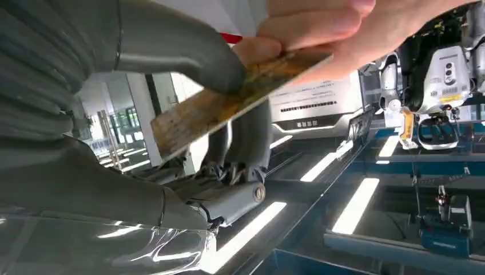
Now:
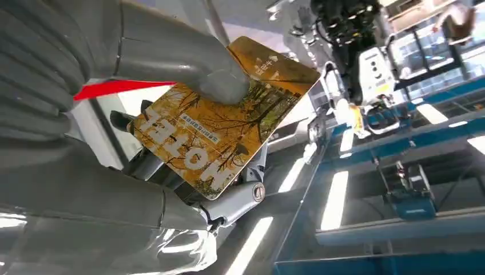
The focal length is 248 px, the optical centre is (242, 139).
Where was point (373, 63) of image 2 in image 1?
[448, 65]
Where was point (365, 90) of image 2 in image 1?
[427, 96]
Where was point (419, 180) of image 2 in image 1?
[461, 214]
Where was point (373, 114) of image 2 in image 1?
[429, 125]
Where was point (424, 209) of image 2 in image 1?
[456, 247]
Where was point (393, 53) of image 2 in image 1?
[480, 58]
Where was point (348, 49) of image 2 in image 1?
[422, 43]
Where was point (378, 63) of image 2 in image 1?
[455, 66]
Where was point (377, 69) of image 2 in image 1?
[452, 73]
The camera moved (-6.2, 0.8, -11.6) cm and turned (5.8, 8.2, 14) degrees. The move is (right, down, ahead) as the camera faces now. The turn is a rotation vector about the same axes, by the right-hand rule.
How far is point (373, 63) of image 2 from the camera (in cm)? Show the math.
Same point in image 1: (448, 65)
Lens distortion: small
Without the rotation = (448, 65) rotated by (-5.8, -8.2, -14) degrees = (372, 59)
Shift in y = 59 - 63 = -4 px, too small to triangulate
Estimated depth: about 177.6 cm
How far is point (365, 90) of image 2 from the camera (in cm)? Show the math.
Same point in image 1: (427, 96)
Lens distortion: small
Without the rotation = (427, 96) rotated by (-5.8, -8.2, -14) degrees = (363, 89)
Shift in x = 363 - 365 = -2 px, too small to triangulate
Estimated depth: about 180.8 cm
